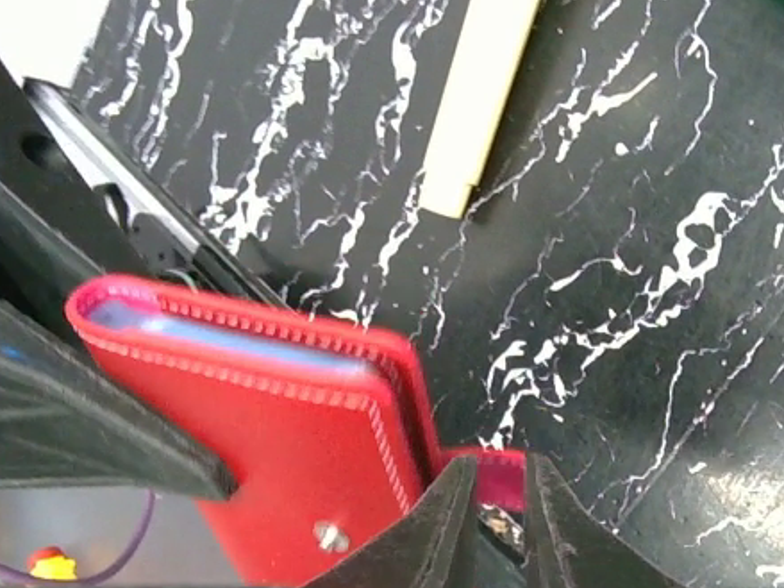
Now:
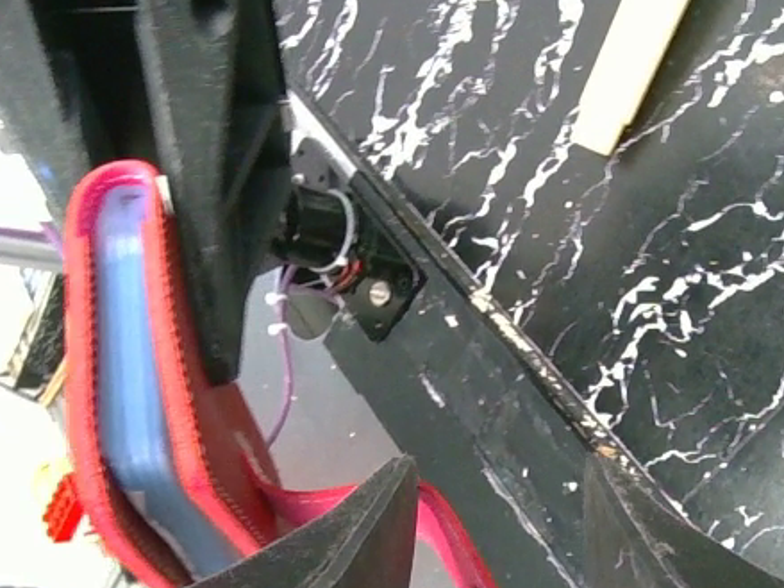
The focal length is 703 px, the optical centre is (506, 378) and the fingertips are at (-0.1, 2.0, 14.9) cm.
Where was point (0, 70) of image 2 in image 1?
out of view
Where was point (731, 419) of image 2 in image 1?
[617, 482]
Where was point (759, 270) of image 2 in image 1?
[626, 327]
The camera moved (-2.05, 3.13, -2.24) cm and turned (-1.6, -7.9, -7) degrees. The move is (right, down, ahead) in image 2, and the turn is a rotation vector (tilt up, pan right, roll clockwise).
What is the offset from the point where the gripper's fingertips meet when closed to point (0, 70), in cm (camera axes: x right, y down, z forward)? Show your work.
Match in image 1: out of view, so can't triangulate
Depth ≈ 13.7 cm
Right of the camera ≈ -10.0 cm
Down from the camera ≈ -6.1 cm
From the fingertips = (right, down, depth) - fingertips = (-10.0, -6.1, 13.7) - (-0.1, 2.0, 14.9) = (-9.9, -8.1, -1.2) cm
Would the fingertips close on that exact spot? no
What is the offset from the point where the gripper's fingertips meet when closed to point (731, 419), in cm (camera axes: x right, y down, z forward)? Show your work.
Match in image 1: (617, 482)
Lens distortion: small
With the camera's turn undone = (617, 482) rotated by (1.6, 7.9, 7) degrees = (705, 484)
Shift in y = 484 - 419 = 65 px
Pixels from centre = 484 - 378 = 106 px
Depth = (focal length · move down - pixels from centre · move ahead) / shift = (703 · 3.13 - 106 · (-2.24)) / 65 = (2200.39 - (-237.44)) / 65 = 2437.83 / 65 = 37.5 cm
Right of the camera = (x - centre x) · depth / focal length = (731 - 506) · 37.5 / 703 = 12.0 cm
Down from the camera = (y - centre y) · depth / focal length = (419 - 378) · 37.5 / 703 = 2.2 cm
From the fingertips = (right, down, depth) - fingertips = (12.0, 2.2, 37.5) - (-0.1, 2.0, 14.9) = (12.1, 0.2, 22.6) cm
Would the fingertips close on that exact spot? no
